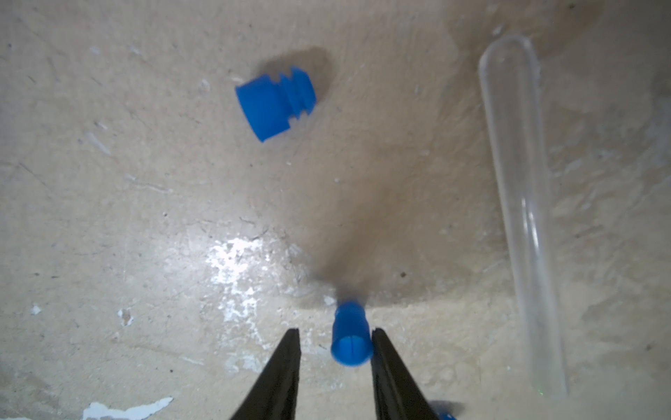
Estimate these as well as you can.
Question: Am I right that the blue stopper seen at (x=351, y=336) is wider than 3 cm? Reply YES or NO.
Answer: NO

